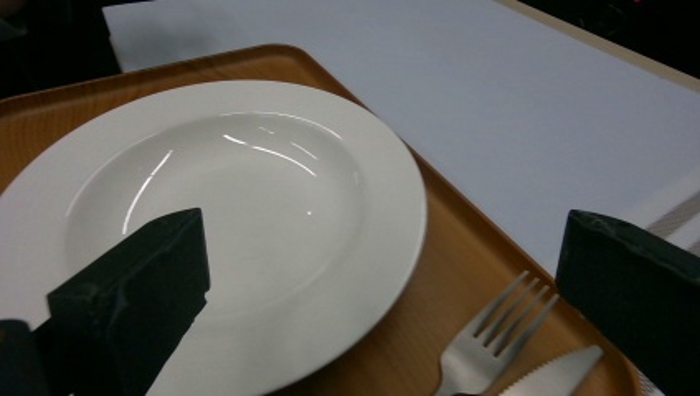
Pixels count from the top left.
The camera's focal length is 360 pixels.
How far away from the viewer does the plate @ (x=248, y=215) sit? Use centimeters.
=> The depth is 21.8 centimeters.
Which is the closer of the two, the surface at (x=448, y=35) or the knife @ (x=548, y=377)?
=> Should be the knife @ (x=548, y=377).
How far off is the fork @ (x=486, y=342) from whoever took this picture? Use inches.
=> Somewhere near 6.7 inches.
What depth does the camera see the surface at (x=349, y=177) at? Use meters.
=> Roughly 0.216 meters.
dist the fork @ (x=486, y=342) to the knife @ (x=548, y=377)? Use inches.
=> 1.1 inches or so.
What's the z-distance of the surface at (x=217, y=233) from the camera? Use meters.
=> Around 0.209 meters.
